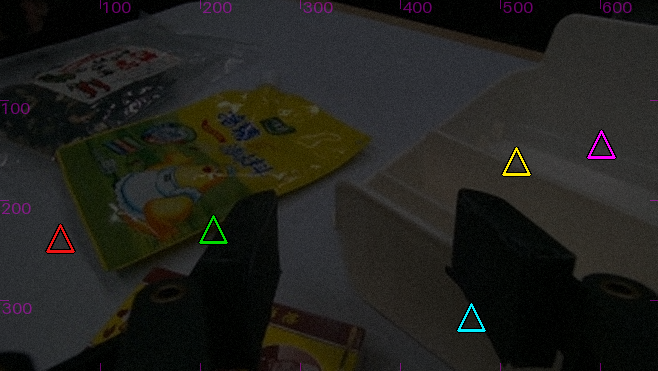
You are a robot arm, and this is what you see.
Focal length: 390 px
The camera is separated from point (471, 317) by 5 inches.
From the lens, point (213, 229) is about 10 inches away.
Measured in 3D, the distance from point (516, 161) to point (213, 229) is 9 inches.
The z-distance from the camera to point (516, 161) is 12 inches.
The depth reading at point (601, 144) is 11 inches.
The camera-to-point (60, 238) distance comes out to 10 inches.
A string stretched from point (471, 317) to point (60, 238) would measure 10 inches.
